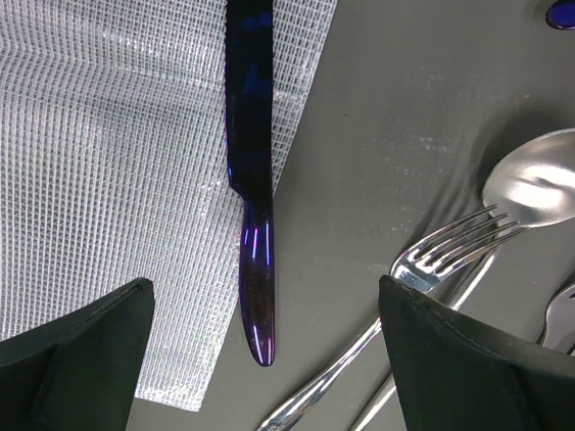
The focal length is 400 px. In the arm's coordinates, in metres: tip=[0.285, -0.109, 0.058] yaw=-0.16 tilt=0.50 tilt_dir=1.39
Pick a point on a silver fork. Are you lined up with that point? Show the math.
Silver fork: pixel (454, 245)
Going straight down, the gripper lands at: (264, 245)
Error right in the image ~ 0.089 m
Error up in the image ~ -0.002 m
Image right, in the arm's axes = (cos(yaw), sin(yaw)) = (cos(-0.16), sin(-0.16)) = (0.987, -0.159)
Image up, in the arm's axes = (-sin(yaw), cos(yaw)) = (0.159, 0.987)
Move = error right * image right + error up * image up = 0.089 * (0.987, -0.159) + (-0.002) * (0.159, 0.987) = (0.088, -0.016) m
New position = tip + move = (0.285, -0.109) + (0.088, -0.016) = (0.373, -0.125) m
Length of the move = sqrt(0.088**2 + (-0.016)**2) = 0.089 m
Lined up (within 0.02 m)? 0.089 >= 0.02, so no
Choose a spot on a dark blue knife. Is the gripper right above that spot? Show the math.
Dark blue knife: pixel (248, 45)
Going straight down, the gripper lands at: (264, 245)
Error right in the image ~ -0.006 m
Error up in the image ~ 0.085 m
Image right, in the arm's axes = (cos(yaw), sin(yaw)) = (cos(-0.16), sin(-0.16)) = (0.987, -0.159)
Image up, in the arm's axes = (-sin(yaw), cos(yaw)) = (0.159, 0.987)
Move = error right * image right + error up * image up = -0.006 * (0.987, -0.159) + 0.085 * (0.159, 0.987) = (0.008, 0.085) m
New position = tip + move = (0.285, -0.109) + (0.008, 0.085) = (0.293, -0.024) m
Length of the move = sqrt(0.008**2 + 0.085**2) = 0.085 m
Lined up (within 0.02 m)? 0.085 >= 0.02, so no
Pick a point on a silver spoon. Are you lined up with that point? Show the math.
Silver spoon: pixel (534, 186)
Going straight down, the gripper lands at: (264, 245)
Error right in the image ~ 0.109 m
Error up in the image ~ 0.031 m
Image right, in the arm's axes = (cos(yaw), sin(yaw)) = (cos(-0.16), sin(-0.16)) = (0.987, -0.159)
Image up, in the arm's axes = (-sin(yaw), cos(yaw)) = (0.159, 0.987)
Move = error right * image right + error up * image up = 0.109 * (0.987, -0.159) + 0.031 * (0.159, 0.987) = (0.113, 0.013) m
New position = tip + move = (0.285, -0.109) + (0.113, 0.013) = (0.398, -0.096) m
Length of the move = sqrt(0.113**2 + 0.013**2) = 0.114 m
Lined up (within 0.02 m)? 0.114 >= 0.02, so no
